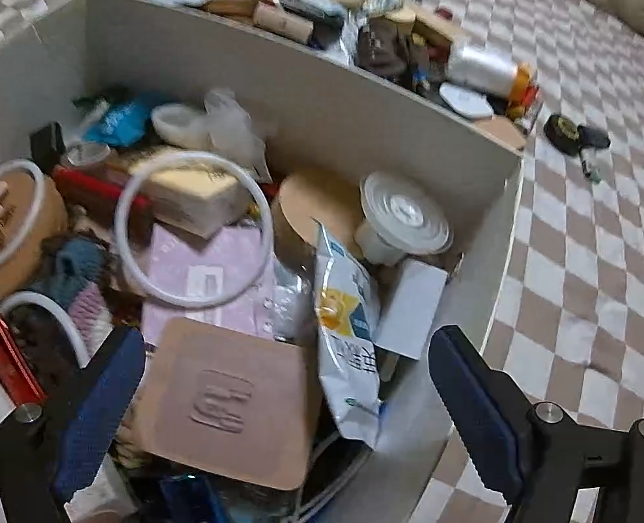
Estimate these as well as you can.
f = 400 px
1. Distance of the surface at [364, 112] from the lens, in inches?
Roughly 7.7 inches from the viewpoint.
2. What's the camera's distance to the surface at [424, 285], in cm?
That's 19.3 centimeters.
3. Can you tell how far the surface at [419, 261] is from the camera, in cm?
19.6 centimeters from the camera.
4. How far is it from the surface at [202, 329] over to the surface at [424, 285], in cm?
They're about 10.6 centimeters apart.
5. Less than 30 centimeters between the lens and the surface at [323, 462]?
Yes.
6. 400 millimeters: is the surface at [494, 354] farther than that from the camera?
No.
